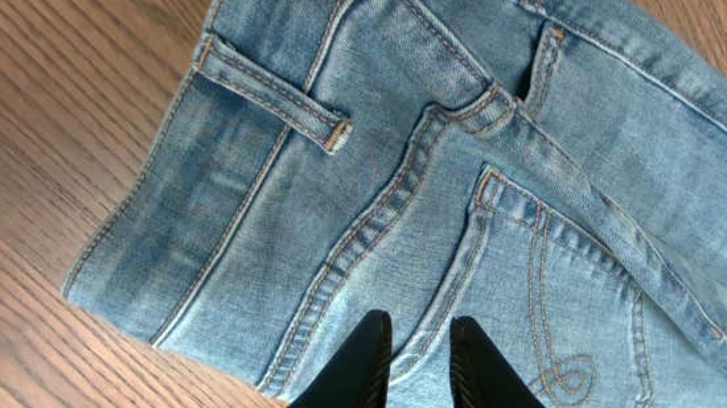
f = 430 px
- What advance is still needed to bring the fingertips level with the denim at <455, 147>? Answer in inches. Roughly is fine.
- 4 inches.
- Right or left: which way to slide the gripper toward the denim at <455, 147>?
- Right.
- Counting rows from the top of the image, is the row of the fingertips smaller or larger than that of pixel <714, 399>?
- Smaller.
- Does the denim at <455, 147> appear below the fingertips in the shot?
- No.
